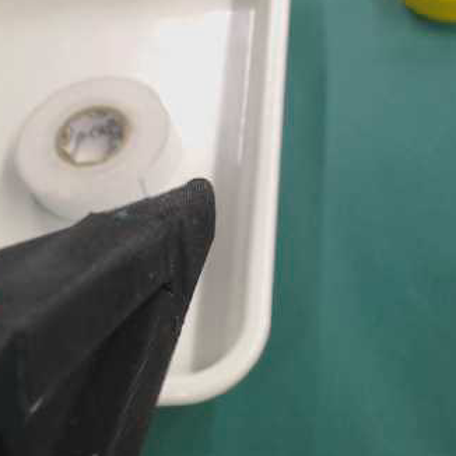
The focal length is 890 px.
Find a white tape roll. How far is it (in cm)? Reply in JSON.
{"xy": [98, 148], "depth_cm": 44.5}
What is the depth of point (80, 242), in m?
0.123
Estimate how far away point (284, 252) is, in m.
0.417
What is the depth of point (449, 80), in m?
0.468
